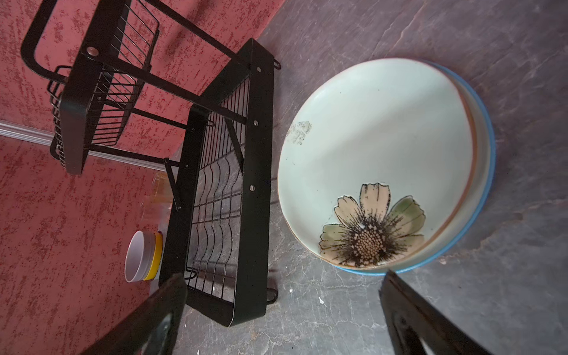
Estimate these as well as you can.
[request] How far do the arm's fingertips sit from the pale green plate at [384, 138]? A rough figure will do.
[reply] About 7 inches
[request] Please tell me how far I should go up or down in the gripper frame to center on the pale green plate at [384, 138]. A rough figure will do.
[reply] Up by 1 inch
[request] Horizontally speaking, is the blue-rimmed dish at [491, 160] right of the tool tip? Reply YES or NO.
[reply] YES
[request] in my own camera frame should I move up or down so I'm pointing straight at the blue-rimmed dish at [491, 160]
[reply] Up
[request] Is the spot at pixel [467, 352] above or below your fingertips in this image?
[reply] Below
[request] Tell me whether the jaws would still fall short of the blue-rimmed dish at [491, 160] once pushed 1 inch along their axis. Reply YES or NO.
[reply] YES
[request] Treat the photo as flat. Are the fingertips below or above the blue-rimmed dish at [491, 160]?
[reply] Below
